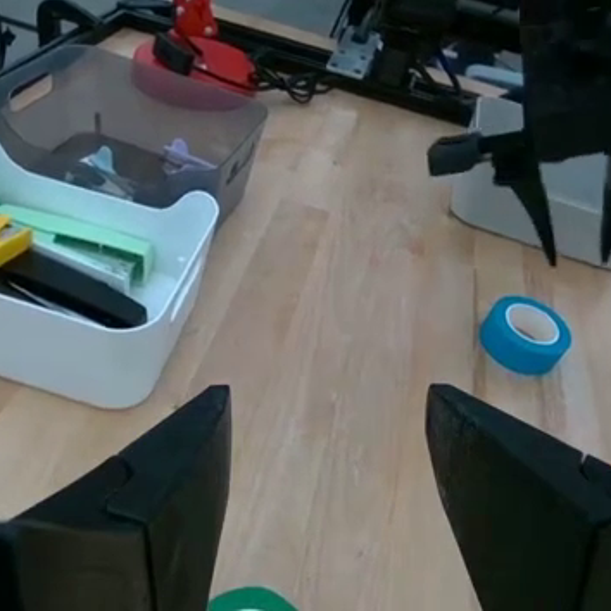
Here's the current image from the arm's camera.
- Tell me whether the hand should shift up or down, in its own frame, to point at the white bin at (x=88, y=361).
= down
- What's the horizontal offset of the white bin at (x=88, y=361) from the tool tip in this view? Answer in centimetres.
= 11.1 to the left
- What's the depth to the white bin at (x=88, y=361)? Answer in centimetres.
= 29.9
